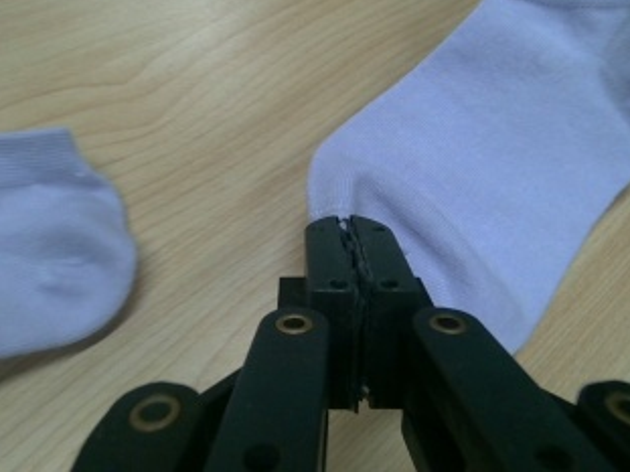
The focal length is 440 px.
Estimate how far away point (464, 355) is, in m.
0.063
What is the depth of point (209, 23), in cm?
19.7
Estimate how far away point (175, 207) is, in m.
0.147
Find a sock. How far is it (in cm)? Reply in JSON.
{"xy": [487, 159], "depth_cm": 15.6}
